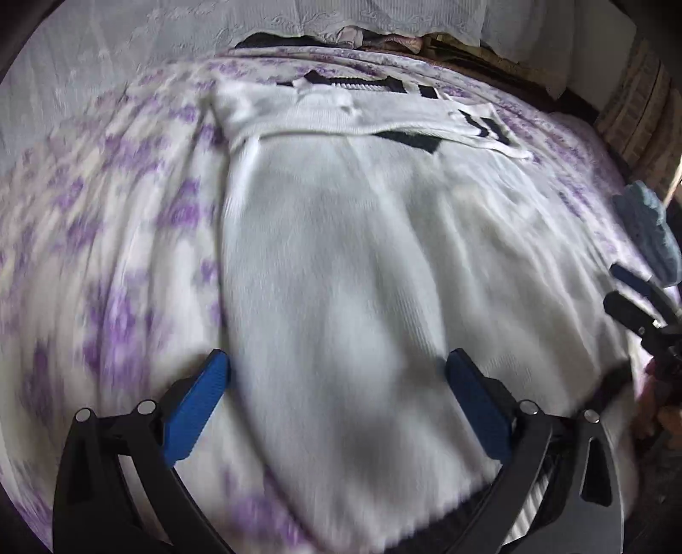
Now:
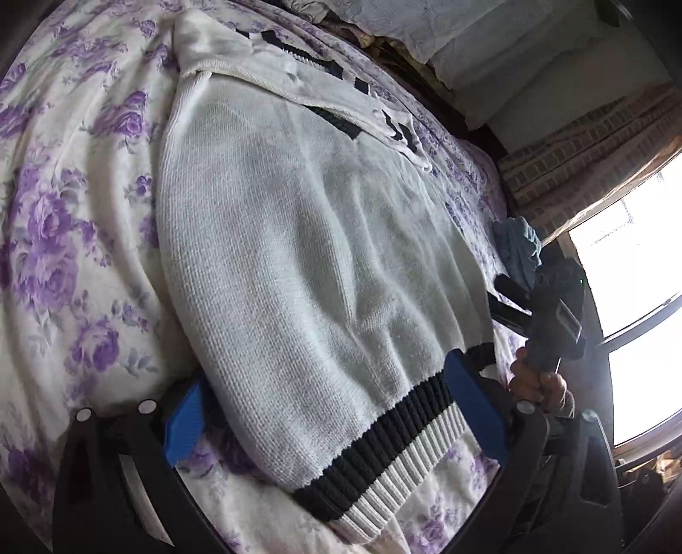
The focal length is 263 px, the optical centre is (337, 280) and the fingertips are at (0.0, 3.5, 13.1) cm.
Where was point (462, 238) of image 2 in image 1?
[584, 229]
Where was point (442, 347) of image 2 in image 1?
[567, 387]
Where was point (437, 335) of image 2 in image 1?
[560, 372]
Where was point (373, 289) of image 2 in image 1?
[474, 333]
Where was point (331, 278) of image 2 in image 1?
[419, 331]
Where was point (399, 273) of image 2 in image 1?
[511, 302]
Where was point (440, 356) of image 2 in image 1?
[563, 399]
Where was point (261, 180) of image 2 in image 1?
[328, 237]
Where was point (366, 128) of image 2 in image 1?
[446, 136]
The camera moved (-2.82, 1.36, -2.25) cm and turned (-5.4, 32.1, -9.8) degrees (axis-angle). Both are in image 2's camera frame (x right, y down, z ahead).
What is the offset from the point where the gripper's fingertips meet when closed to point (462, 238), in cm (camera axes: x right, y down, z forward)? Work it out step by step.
In image 1: (584, 229)
Lens distortion: too large to triangulate
Depth ≈ 30.6 cm
Right of the camera ≈ 15.9 cm
Down from the camera ≈ -5.4 cm
From the fingertips = (right, down, depth) − fingertips = (15.9, -5.4, 30.6) − (0.0, 3.5, 13.1) = (15.9, -8.9, 17.5) cm
Would closing now pinch that exact spot? no
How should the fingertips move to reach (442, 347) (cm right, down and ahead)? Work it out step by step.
In image 1: (567, 387)
Lens distortion: too large to triangulate
Depth ≈ 17.0 cm
Right of the camera ≈ 7.3 cm
Down from the camera ≈ 4.7 cm
From the fingertips = (right, down, depth) − fingertips = (7.3, 4.7, 17.0) − (0.0, 3.5, 13.1) = (7.3, 1.2, 3.9) cm
Would closing now pinch that exact spot? no
